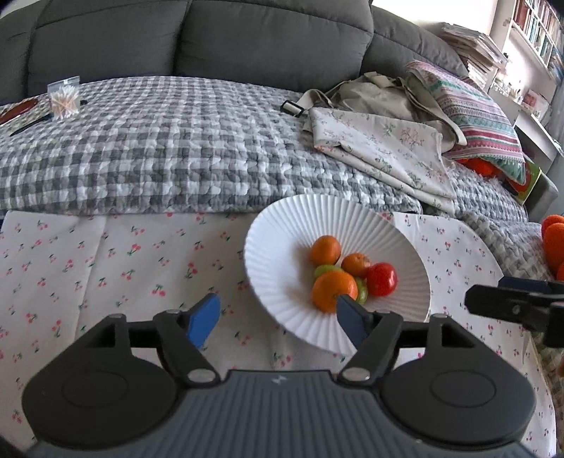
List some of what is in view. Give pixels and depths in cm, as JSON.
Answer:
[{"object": "white ribbed bowl", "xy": [282, 229], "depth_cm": 29.9}]

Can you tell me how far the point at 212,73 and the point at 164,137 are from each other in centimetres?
45.6

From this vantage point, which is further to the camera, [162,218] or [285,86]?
[285,86]

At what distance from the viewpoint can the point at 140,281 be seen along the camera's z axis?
0.242 m

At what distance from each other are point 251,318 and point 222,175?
18.3 cm

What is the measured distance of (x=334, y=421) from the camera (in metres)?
0.044

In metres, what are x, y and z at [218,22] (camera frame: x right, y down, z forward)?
(-0.176, -0.625, 0.561)

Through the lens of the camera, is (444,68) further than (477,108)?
Yes

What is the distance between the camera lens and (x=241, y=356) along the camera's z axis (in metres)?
0.213

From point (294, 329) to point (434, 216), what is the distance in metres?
0.342

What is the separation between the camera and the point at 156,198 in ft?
0.979

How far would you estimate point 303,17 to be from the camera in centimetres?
58.3

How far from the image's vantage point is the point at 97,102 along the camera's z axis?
1.323ft

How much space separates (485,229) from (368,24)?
740 mm

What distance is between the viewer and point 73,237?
254 mm

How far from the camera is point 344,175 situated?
0.383 meters

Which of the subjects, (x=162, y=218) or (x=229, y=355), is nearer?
(x=229, y=355)

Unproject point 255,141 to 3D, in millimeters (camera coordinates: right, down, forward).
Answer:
(-34, -141, 372)
